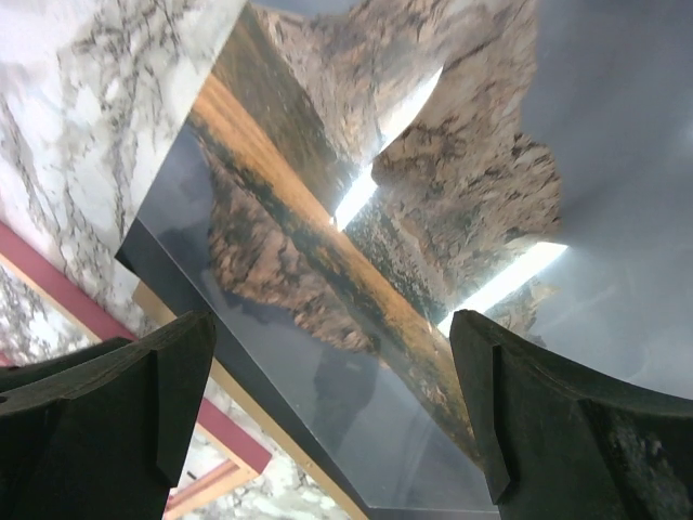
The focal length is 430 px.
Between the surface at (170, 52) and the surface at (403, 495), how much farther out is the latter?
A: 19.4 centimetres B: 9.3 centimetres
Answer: B
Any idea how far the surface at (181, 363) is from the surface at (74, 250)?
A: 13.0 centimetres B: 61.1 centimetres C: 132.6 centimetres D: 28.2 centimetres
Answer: D
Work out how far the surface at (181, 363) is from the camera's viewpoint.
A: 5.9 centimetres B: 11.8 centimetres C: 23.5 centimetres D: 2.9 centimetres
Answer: B
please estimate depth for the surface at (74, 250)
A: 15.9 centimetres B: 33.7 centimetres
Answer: B
